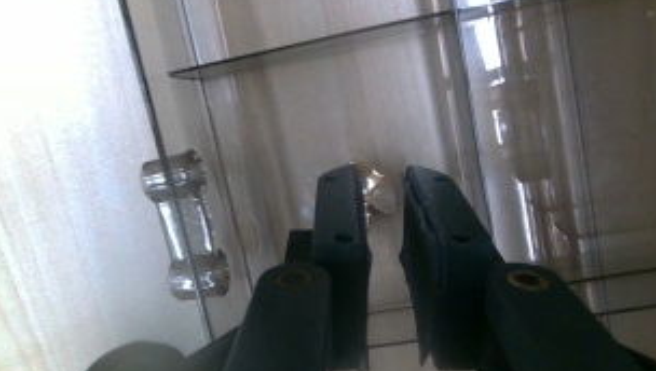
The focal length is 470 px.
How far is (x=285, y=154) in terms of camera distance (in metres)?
0.124

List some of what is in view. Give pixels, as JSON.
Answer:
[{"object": "trinket", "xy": [372, 186]}]

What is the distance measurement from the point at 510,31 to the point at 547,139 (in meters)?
0.029

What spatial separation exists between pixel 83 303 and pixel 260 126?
0.244 ft

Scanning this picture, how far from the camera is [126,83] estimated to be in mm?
125

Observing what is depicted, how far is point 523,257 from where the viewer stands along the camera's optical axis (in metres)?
0.123

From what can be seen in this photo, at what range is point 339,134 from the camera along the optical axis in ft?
0.400

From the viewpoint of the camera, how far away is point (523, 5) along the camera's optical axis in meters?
0.112

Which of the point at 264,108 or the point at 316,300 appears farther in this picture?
the point at 264,108

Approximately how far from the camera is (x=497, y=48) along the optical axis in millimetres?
114

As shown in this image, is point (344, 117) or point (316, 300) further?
point (344, 117)

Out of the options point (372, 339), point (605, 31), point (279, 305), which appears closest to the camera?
point (279, 305)

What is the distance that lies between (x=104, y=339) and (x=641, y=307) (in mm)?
150

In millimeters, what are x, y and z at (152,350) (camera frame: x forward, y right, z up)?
(62, -23, -22)

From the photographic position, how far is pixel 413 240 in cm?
8.8

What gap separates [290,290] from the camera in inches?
2.65

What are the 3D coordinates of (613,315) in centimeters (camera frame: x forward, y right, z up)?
(12.3, 7.6, -3.5)

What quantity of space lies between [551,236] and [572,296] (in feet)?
0.203
